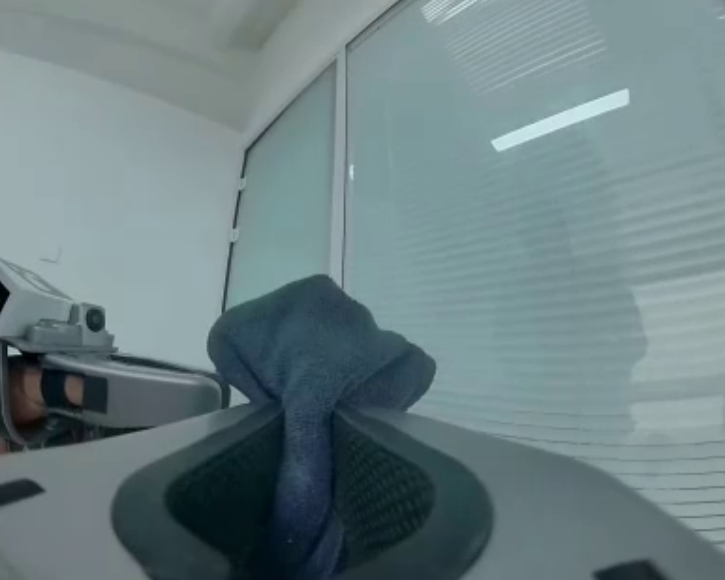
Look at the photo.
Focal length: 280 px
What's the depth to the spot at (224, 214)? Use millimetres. 1427 millimetres.
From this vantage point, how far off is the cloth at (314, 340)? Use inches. 4.3 inches.
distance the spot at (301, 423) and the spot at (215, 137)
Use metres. 1.841 metres.
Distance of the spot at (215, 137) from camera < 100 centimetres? No.
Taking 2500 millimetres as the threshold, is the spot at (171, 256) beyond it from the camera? No.
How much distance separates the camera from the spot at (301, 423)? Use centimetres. 10.0 centimetres.
